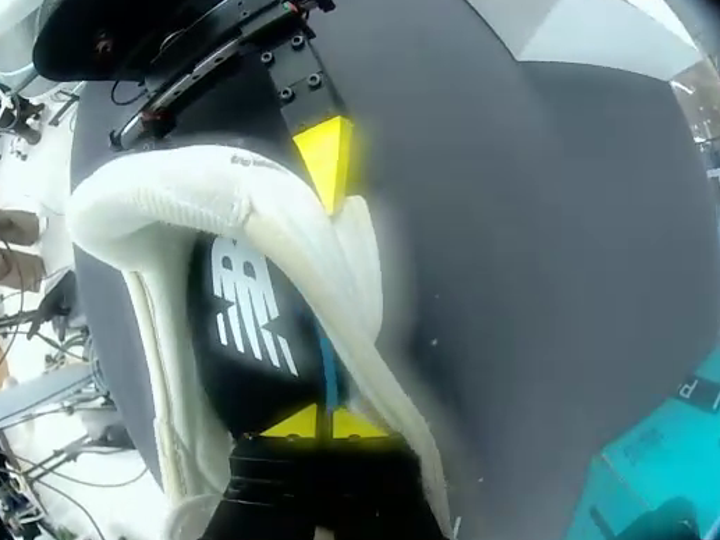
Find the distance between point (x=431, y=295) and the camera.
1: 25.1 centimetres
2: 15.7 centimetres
2
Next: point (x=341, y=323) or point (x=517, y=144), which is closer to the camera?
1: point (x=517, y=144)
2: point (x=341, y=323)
2
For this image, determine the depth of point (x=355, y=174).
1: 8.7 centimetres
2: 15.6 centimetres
2
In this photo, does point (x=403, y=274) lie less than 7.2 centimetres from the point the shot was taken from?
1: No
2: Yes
1
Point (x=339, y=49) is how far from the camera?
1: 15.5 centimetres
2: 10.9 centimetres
1
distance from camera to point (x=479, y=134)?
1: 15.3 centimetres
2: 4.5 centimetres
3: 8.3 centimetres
1
